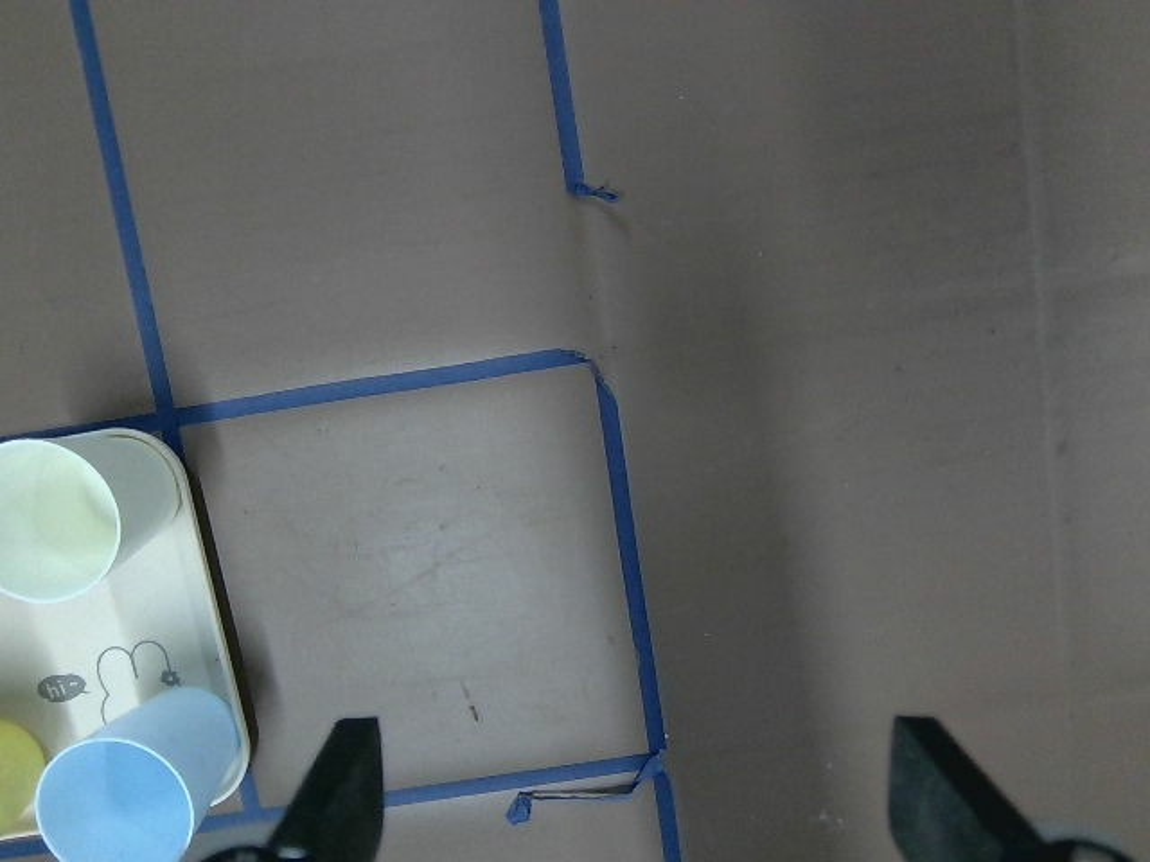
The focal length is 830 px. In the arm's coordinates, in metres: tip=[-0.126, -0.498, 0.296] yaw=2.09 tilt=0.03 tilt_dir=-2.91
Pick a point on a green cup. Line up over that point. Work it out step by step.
Green cup: at (56, 521)
Spot straight below the gripper: (602, 491)
Offset right in the image: about -0.298 m
Offset up in the image: about -0.009 m
Image right, in the arm's axes = (cos(yaw), sin(yaw)) = (cos(2.09), sin(2.09)) = (-0.496, 0.868)
Image up, in the arm's axes = (-sin(yaw), cos(yaw)) = (-0.868, -0.496)
Move = offset right * image right + offset up * image up = -0.298 * (-0.496, 0.868) + (-0.009) * (-0.868, -0.496) = (0.156, -0.254) m
New position = tip + move = (-0.126, -0.498) + (0.156, -0.254) = (0.030, -0.752) m
Length of the move = sqrt(0.156^2 + (-0.254)^2) = 0.298 m
Lined up before the move (within 0.02 m)? 0.298 >= 0.02, so no
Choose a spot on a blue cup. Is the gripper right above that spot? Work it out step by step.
Blue cup: at (135, 791)
Spot straight below the gripper: (602, 491)
Offset right in the image: about -0.258 m
Offset up in the image: about -0.157 m
Image right, in the arm's axes = (cos(yaw), sin(yaw)) = (cos(2.09), sin(2.09)) = (-0.496, 0.868)
Image up, in the arm's axes = (-sin(yaw), cos(yaw)) = (-0.868, -0.496)
Move = offset right * image right + offset up * image up = -0.258 * (-0.496, 0.868) + (-0.157) * (-0.868, -0.496) = (0.264, -0.146) m
New position = tip + move = (-0.126, -0.498) + (0.264, -0.146) = (0.138, -0.644) m
Length of the move = sqrt(0.264^2 + (-0.146)^2) = 0.302 m
Lined up (within 0.02 m)? 0.302 >= 0.02, so no
